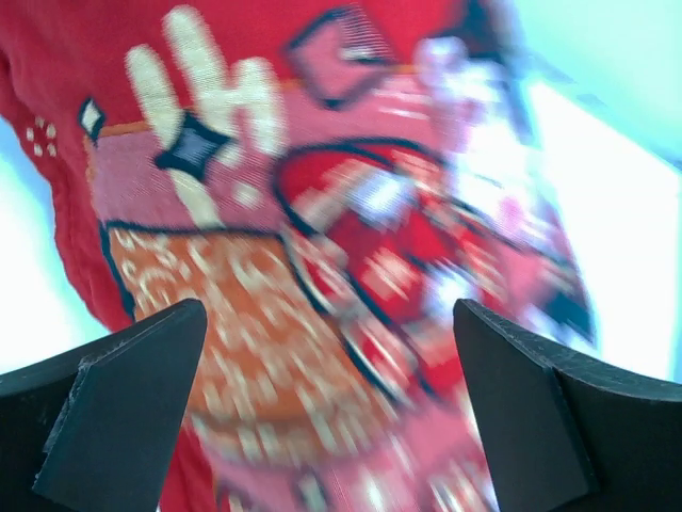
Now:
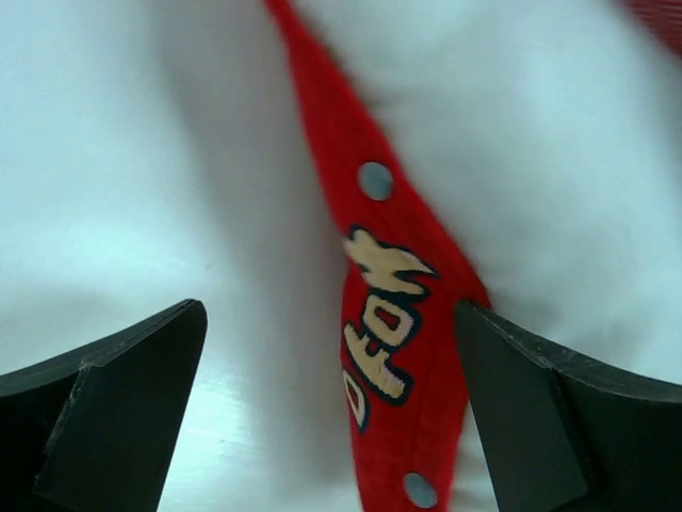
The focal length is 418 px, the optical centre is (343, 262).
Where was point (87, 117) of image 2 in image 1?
out of view
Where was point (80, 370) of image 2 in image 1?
on the gripper
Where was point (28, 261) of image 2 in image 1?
out of view
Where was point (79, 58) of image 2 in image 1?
out of view
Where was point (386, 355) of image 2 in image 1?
out of view
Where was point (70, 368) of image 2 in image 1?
on the gripper
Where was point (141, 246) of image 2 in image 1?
out of view
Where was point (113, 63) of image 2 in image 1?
out of view
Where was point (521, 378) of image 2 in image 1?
on the gripper
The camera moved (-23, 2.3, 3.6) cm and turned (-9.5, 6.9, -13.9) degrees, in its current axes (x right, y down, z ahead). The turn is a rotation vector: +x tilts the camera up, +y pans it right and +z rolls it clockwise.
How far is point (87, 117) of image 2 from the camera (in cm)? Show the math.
Match in image 1: out of view, so can't triangulate
Estimated depth ~ 17.1 cm
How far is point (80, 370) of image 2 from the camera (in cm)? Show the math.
Match in image 1: it moves with the camera, so can't triangulate
Estimated depth ~ 8.4 cm
